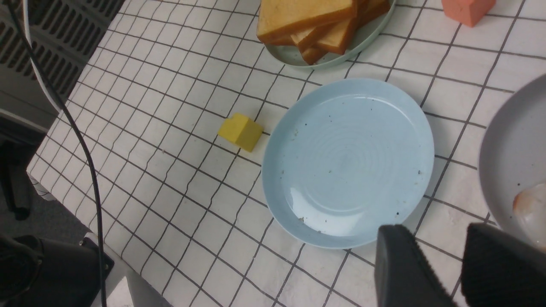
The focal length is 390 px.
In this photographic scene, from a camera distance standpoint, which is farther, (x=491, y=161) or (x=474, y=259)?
(x=491, y=161)

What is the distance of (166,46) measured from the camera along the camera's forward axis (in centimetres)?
67.8

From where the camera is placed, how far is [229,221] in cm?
47.7

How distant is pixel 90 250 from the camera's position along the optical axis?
548mm

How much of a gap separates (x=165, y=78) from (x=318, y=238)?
402 millimetres

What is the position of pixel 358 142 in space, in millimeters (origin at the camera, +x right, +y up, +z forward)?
(85, 20, 426)

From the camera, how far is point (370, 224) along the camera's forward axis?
384mm

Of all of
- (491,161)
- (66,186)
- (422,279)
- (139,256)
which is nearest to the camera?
(422,279)

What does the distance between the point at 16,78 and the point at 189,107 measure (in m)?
0.651

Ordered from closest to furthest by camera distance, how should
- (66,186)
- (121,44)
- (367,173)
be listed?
(367,173) → (66,186) → (121,44)

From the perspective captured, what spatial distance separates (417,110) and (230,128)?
22.2cm

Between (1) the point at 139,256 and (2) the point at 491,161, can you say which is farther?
(1) the point at 139,256

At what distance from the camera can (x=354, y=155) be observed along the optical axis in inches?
16.60

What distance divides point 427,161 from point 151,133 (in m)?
0.427

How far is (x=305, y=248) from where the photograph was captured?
0.413m

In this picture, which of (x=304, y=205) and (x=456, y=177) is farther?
(x=304, y=205)

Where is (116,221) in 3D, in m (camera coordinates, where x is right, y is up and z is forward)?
(-0.247, -0.092, 0.585)

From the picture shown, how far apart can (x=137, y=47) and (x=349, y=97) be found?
1.535 ft

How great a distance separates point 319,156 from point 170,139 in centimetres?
25.7

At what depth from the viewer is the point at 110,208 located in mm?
603

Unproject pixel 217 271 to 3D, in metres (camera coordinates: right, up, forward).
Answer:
(-0.076, -0.132, 0.461)

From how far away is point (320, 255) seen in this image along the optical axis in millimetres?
401

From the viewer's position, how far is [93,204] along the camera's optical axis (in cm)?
62.4
